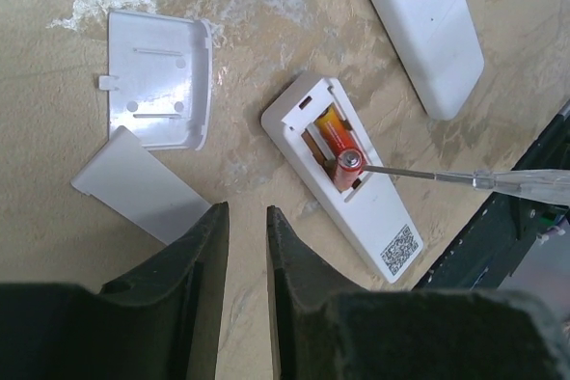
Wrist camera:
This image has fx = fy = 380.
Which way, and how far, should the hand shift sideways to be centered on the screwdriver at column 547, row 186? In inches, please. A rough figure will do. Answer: 5 right
